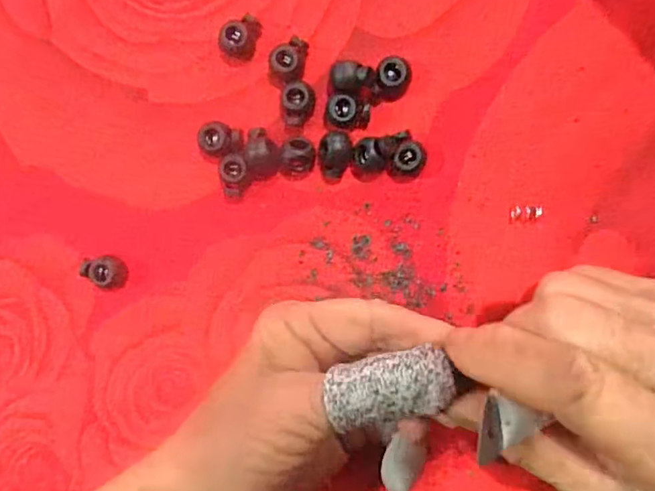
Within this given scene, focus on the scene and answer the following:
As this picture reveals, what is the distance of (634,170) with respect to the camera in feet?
0.729

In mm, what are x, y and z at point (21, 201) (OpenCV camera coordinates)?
(-143, -20, 260)

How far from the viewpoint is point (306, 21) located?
0.238m

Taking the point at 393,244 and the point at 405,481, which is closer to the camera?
the point at 405,481

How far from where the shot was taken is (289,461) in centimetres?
18.7

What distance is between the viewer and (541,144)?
0.226 m

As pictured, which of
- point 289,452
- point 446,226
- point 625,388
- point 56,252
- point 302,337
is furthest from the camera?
point 56,252

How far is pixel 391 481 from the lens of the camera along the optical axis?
0.198m

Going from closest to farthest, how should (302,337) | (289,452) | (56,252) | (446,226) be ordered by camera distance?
(289,452), (302,337), (446,226), (56,252)

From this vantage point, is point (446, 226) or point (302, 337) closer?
point (302, 337)

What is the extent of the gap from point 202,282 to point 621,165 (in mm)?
193

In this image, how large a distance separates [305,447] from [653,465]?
0.106 meters

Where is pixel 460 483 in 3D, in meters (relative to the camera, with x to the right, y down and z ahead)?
(0.059, 0.106, 0.237)

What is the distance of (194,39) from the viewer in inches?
9.61

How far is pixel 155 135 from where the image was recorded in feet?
0.821

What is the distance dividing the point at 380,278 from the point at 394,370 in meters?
0.068

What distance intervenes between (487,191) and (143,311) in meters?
0.167

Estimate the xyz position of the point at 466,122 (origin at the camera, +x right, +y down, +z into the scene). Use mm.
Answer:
(60, -53, 228)

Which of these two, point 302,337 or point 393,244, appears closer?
point 302,337

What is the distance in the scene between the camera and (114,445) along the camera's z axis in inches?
10.45

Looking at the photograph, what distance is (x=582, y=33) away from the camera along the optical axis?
8.60 inches

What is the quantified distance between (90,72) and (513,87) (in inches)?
7.41

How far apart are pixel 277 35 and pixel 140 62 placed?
2.50 inches
